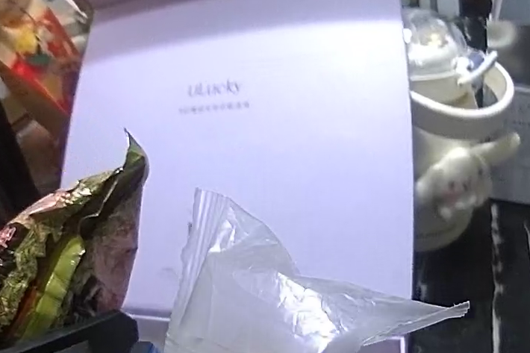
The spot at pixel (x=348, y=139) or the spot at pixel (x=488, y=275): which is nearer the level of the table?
The spot at pixel (x=488, y=275)
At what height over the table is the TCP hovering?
Around 14 centimeters
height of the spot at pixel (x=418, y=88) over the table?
Around 13 centimeters
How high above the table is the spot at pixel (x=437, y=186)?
Around 8 centimeters
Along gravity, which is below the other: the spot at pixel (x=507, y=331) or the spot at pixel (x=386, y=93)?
The spot at pixel (x=507, y=331)
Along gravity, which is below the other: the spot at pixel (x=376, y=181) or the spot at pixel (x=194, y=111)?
The spot at pixel (x=376, y=181)
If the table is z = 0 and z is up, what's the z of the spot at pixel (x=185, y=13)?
Around 18 centimeters
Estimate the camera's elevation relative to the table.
Around 25 centimeters
